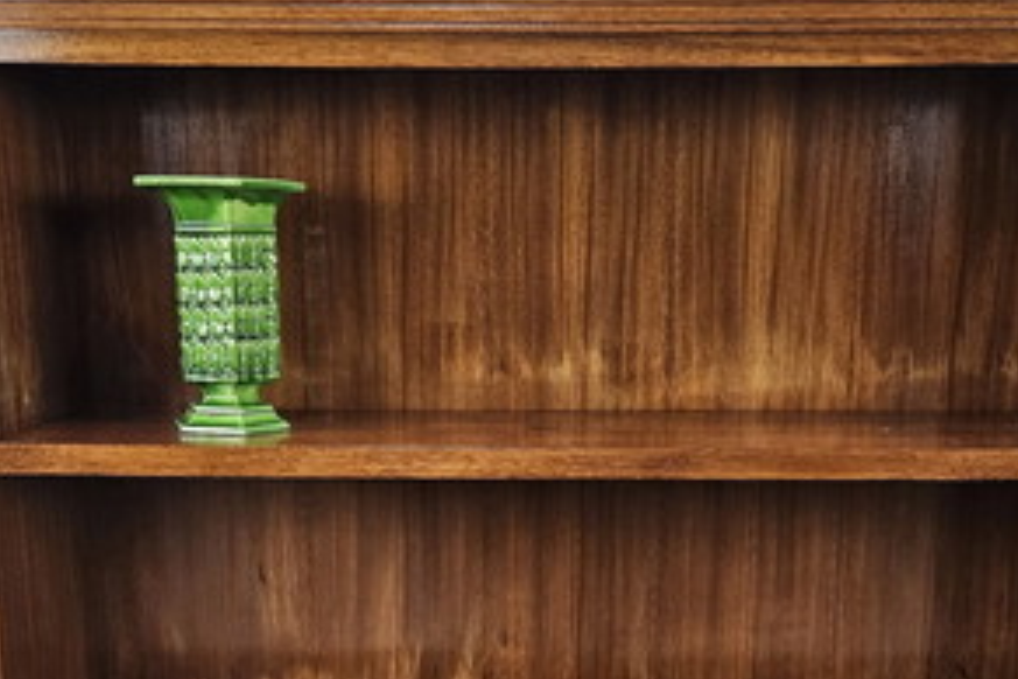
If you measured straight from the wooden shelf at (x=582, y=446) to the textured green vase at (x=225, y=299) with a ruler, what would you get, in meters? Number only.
0.36

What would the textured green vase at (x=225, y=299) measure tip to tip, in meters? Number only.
0.24

